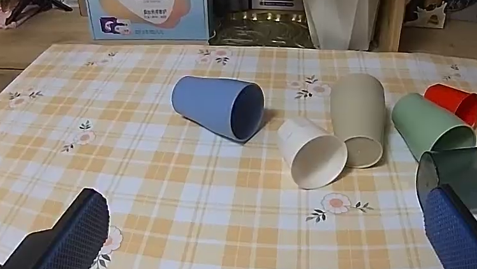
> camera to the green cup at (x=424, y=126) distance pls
41.9 centimeters
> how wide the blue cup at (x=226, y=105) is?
6.4 centimeters
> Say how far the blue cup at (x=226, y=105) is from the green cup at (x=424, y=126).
22.9 centimeters
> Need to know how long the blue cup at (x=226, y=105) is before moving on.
12.0 centimeters
